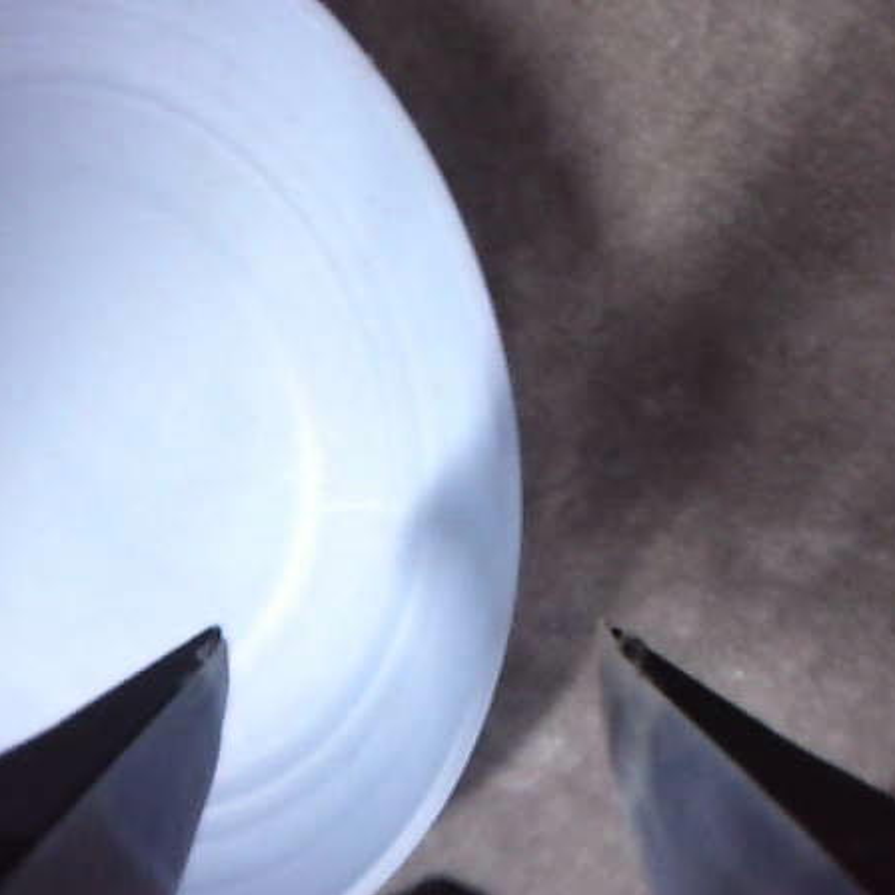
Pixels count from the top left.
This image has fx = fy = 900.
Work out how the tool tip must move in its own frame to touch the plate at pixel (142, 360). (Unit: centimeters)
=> 5.4 cm to the left, 3.1 cm up, 5.2 cm forward
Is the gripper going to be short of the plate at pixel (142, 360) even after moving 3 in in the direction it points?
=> no
